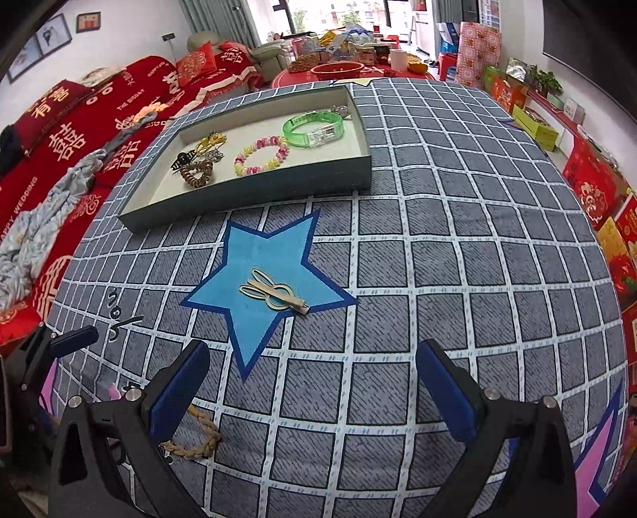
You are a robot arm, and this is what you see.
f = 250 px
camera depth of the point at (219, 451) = 11.7 cm
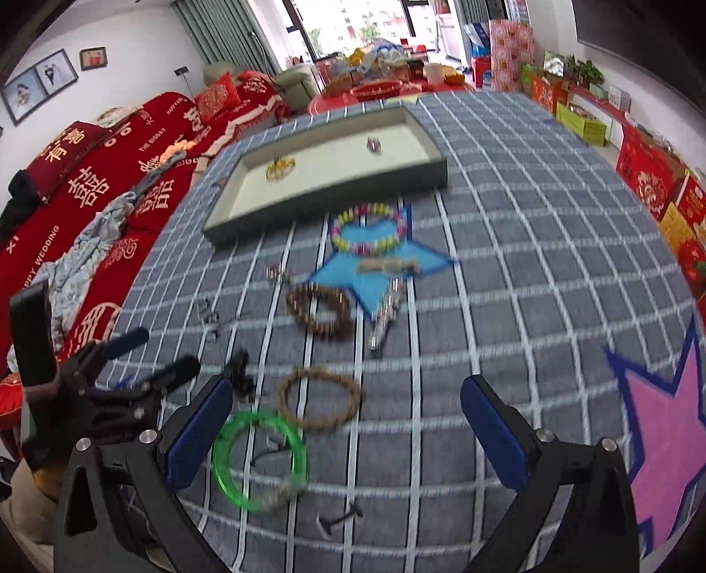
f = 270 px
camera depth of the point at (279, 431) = 17.1 cm
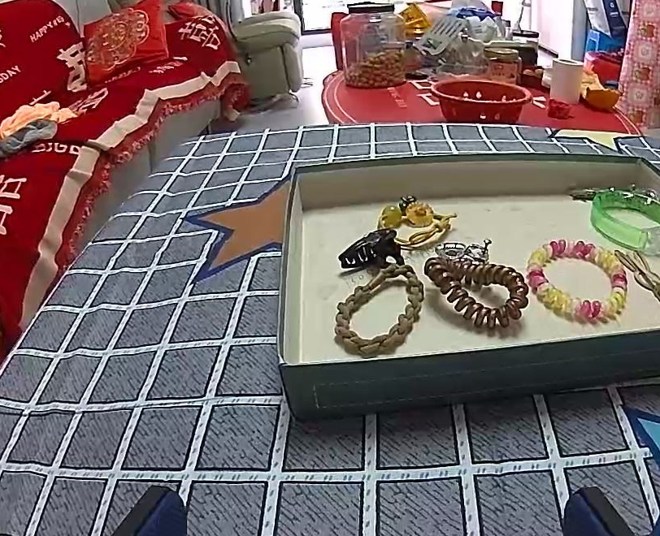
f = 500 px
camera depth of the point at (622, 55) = 238.5 cm
